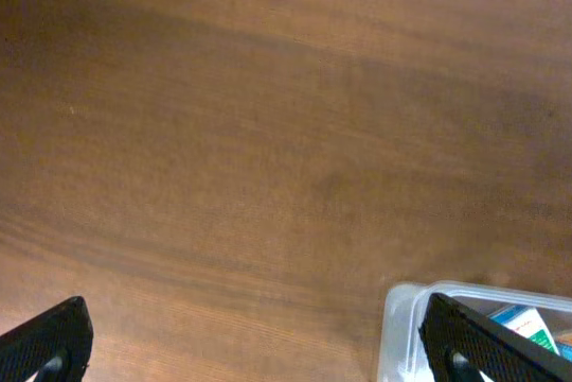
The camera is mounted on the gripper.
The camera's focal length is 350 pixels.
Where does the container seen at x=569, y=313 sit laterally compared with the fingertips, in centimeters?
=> 29 to the right
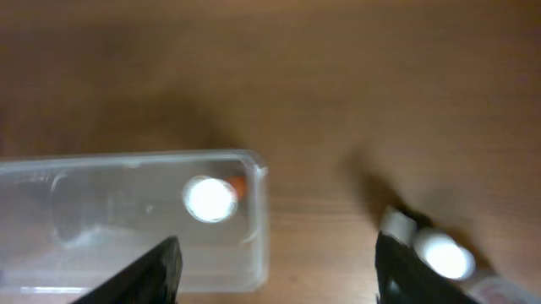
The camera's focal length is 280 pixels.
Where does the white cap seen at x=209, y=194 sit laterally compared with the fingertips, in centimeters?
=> 5 to the left
